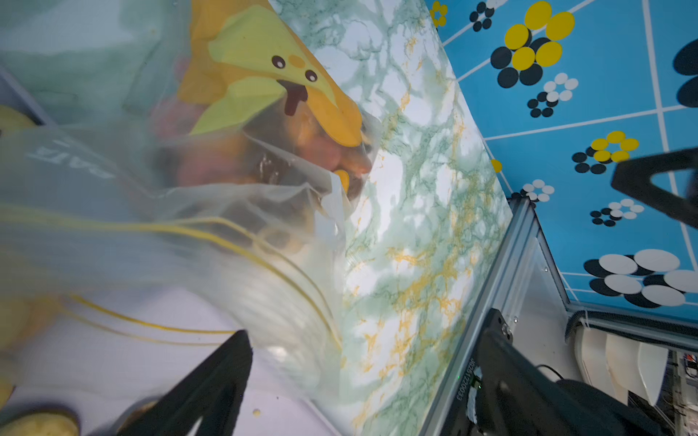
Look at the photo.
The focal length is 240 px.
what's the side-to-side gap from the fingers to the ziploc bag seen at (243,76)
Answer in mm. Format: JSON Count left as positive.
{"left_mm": 82}
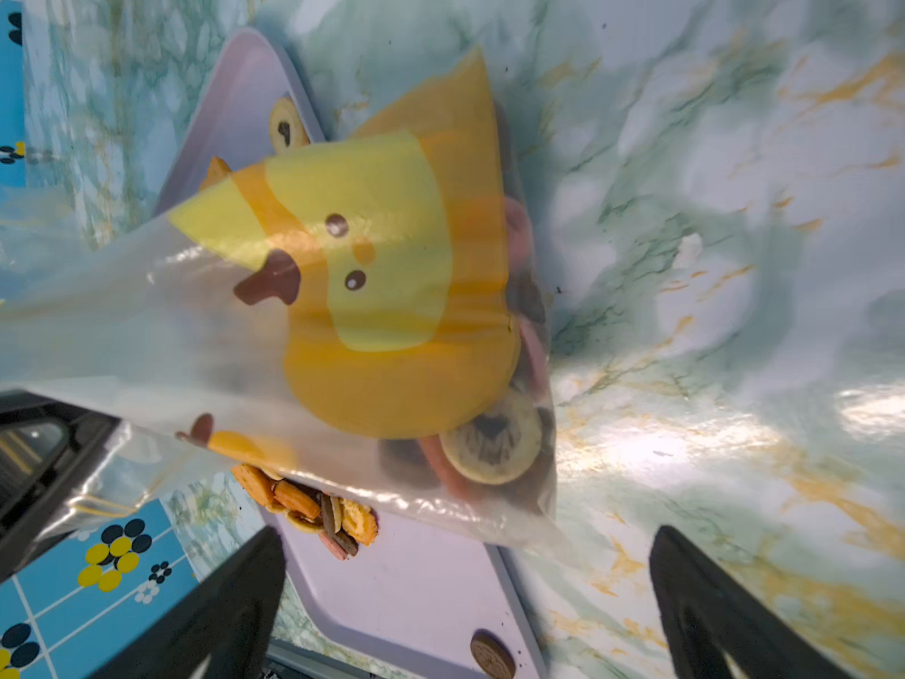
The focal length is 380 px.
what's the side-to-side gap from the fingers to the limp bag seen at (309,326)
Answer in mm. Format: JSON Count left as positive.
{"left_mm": 44}
